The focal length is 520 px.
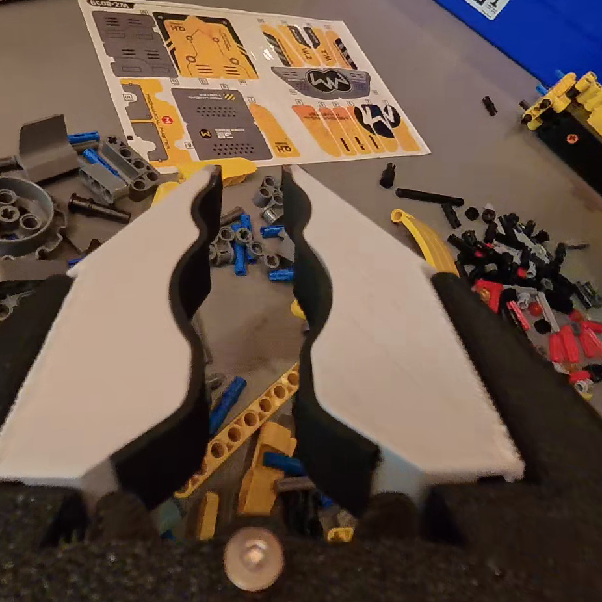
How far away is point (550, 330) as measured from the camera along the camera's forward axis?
11.55 inches

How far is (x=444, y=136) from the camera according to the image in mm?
348

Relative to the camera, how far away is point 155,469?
0.072 m

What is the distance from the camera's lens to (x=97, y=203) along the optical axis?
19.6 centimetres

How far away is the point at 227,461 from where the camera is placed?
0.616 ft

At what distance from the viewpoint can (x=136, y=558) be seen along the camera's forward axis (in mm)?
55

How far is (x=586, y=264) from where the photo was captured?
344 mm

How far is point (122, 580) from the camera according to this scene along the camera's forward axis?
5.3cm
